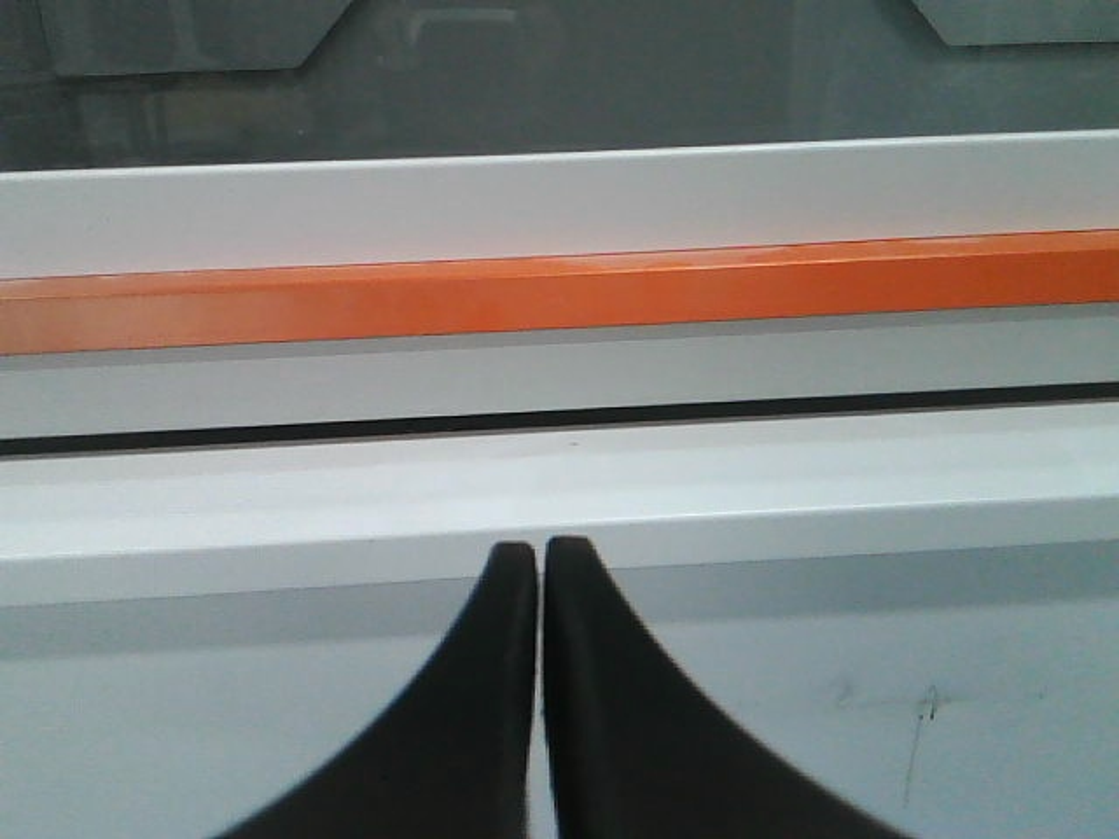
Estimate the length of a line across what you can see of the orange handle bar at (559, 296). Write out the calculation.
True size ≈ 2.6 cm
Edge pixels: (557, 257), (561, 326)
Size in the image = √((561 − 557)² + (326 − 257)²) = 69 px
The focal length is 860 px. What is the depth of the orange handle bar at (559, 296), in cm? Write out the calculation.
Depth = focal length × true size / size in the image = 860 × 2.6 / 69 = 32.4 cm
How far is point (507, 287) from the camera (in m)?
0.300
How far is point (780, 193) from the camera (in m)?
0.314
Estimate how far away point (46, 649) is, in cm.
31.3
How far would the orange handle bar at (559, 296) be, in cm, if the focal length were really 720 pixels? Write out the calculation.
Depth = focal length × true size / size in the image = 720 × 2.6 / 69 = 27.1 cm
